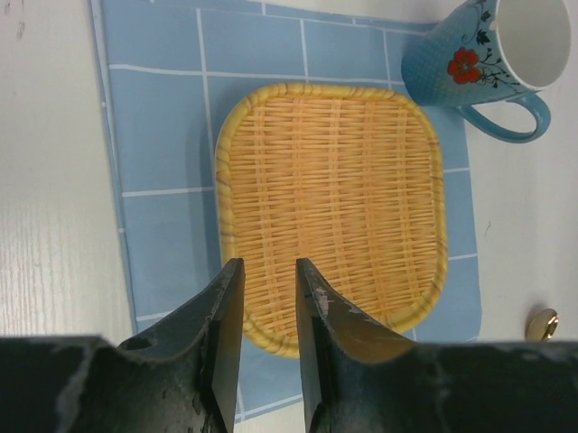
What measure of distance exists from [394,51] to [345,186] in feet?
0.441

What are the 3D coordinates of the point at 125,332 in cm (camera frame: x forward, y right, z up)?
(25.2, -10.8, -7.7)

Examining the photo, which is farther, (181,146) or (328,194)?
(328,194)

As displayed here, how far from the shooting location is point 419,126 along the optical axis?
1.091 ft

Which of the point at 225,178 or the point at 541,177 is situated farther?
the point at 541,177

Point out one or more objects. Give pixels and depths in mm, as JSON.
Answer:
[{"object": "woven yellow square tray", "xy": [328, 198], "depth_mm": 311}, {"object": "blue checked cloth", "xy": [156, 135], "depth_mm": 259}]

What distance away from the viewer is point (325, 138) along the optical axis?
30.4 centimetres

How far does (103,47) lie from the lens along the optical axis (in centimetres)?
24.5

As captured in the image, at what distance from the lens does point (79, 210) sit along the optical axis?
0.241 meters

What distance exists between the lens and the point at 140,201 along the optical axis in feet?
0.835

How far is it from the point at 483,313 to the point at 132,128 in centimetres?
36.6

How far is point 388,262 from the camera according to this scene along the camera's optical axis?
33.0 cm

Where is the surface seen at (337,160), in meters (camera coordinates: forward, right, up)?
(0.311, 0.038, 0.045)

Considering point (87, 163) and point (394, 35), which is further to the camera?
point (394, 35)

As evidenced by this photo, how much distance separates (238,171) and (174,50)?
3.76 inches

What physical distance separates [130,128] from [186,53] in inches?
2.63

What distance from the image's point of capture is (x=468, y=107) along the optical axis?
34.7cm

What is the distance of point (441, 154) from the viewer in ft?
1.110
